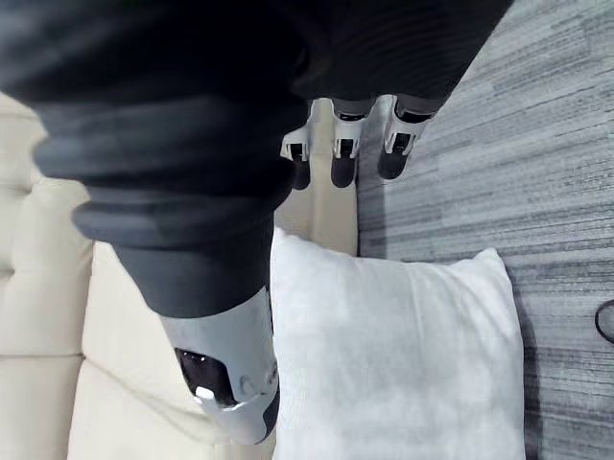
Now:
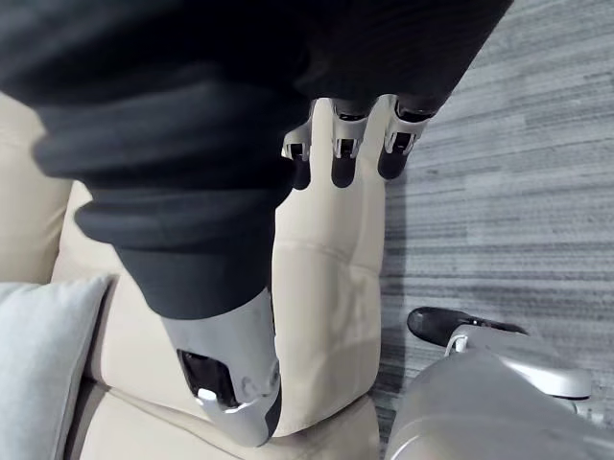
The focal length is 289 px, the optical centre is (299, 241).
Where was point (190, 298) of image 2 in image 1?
on the gripper
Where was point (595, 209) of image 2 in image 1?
[574, 170]
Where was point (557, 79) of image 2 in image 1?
[524, 35]
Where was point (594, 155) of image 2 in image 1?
[569, 110]
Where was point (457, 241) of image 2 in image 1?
[432, 224]
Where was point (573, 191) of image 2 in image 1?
[548, 153]
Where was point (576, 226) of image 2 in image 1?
[553, 192]
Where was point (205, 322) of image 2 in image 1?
on the gripper
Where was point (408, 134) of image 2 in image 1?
on the gripper
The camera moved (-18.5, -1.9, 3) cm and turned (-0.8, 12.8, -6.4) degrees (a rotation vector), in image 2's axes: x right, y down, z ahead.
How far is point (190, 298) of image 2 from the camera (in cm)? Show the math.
In image 1: it moves with the camera, so can't triangulate
Estimated depth ≈ 6.3 cm
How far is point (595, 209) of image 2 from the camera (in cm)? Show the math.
In image 1: (574, 170)
Lens distortion: small
Without the rotation = (574, 170) rotated by (0.8, -12.8, 6.4) degrees = (477, 200)
Parallax in x = 477 - 595 = -118 px
Pixels from centre = 477 - 299 = 178 px
Depth = (focal length · move right - pixels from centre · move ahead) / parallax = (289 · (-18.5) - 178 · 3) / (-118) = (-5346.5 - 534) / (-118) = -5880.5 / (-118) = 49.8 cm
